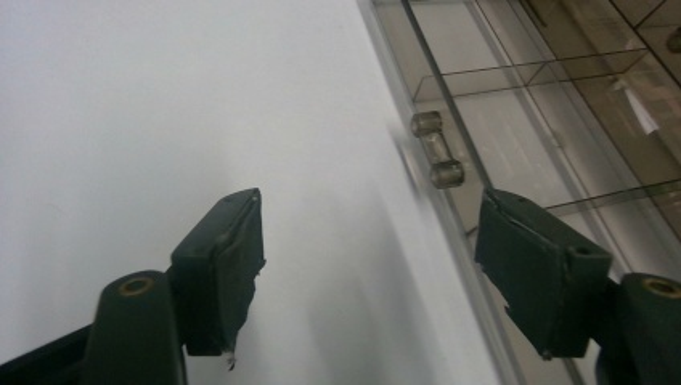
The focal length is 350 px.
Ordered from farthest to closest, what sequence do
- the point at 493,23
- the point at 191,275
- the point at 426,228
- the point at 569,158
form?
the point at 493,23, the point at 569,158, the point at 426,228, the point at 191,275

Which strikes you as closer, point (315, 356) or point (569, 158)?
point (315, 356)

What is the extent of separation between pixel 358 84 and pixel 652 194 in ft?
0.50

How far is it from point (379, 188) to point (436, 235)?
0.03m

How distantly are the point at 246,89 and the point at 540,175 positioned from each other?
0.486 feet

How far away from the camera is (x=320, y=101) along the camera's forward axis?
17.0cm

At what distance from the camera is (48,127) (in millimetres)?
148

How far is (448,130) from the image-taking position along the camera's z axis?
14.8 centimetres

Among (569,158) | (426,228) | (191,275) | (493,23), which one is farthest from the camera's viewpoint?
(493,23)

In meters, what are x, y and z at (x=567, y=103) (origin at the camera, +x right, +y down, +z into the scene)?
(0.124, -0.048, 0.189)

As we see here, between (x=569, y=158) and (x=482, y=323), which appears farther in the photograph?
(x=569, y=158)

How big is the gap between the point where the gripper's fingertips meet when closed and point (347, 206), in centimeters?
3.9

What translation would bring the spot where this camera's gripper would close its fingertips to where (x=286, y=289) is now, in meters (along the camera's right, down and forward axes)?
(-0.029, 0.031, 0.022)

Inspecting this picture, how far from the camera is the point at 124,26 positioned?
174 mm

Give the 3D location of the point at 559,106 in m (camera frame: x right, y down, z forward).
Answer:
(0.119, -0.046, 0.187)

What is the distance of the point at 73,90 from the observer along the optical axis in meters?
0.16

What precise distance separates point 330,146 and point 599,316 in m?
0.12

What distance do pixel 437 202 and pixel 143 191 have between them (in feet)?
0.41

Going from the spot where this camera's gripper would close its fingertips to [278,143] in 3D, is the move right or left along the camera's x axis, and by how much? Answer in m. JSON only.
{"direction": "left", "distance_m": 0.037}

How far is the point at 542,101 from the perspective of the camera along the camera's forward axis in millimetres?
187

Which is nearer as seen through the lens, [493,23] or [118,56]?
[118,56]

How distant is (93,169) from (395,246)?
5.10 inches

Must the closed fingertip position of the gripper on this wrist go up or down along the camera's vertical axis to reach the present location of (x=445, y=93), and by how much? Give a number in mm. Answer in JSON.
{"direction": "up", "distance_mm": 47}

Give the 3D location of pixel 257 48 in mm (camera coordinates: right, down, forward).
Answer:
(-42, -74, 179)

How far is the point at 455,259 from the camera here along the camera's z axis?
0.15 meters

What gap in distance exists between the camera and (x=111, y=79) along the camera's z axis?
0.16 m

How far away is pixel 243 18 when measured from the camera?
0.19 m
